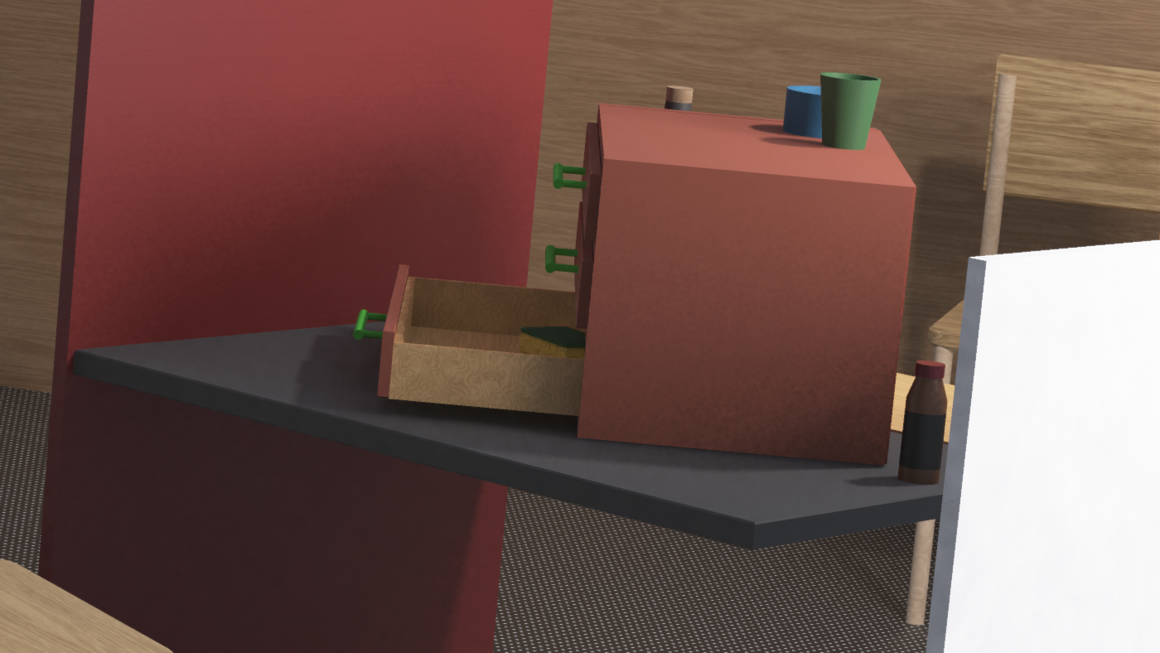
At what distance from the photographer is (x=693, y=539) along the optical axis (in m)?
7.182

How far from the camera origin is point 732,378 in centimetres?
449.1

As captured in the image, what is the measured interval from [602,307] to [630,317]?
0.031 metres

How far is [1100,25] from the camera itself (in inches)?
291.07

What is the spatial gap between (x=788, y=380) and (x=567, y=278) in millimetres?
3194

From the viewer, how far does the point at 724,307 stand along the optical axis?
447.9 cm

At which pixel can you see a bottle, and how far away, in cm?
(924,425), 442.7 cm

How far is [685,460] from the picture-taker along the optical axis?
4.447m

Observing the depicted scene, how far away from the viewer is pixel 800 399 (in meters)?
4.495

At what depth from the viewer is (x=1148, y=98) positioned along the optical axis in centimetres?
691.0

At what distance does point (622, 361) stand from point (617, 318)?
0.148 ft

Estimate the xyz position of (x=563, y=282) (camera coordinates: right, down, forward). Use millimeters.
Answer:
(-30, -78, 7677)

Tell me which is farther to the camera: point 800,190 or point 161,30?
point 161,30

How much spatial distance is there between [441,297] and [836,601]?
6.541 ft

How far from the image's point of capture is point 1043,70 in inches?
273.38

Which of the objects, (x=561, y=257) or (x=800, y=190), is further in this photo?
(x=561, y=257)

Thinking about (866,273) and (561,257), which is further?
(561,257)

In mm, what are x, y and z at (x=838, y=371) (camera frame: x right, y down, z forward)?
(265, 46, 4491)
